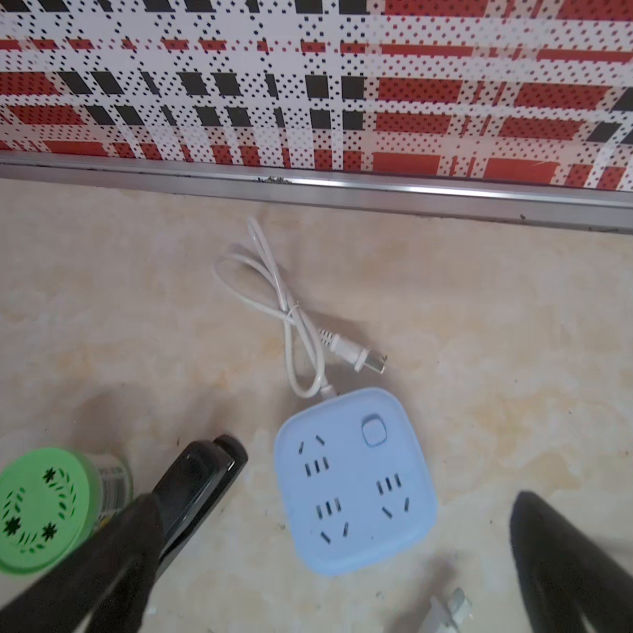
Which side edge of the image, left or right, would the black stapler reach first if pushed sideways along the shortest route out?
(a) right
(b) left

(b)

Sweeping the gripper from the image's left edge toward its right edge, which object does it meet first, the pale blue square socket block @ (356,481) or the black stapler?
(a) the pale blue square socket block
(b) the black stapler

(b)

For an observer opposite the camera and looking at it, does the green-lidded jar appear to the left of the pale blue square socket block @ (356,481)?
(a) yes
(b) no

(b)

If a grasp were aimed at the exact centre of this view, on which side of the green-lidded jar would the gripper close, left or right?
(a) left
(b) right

(b)

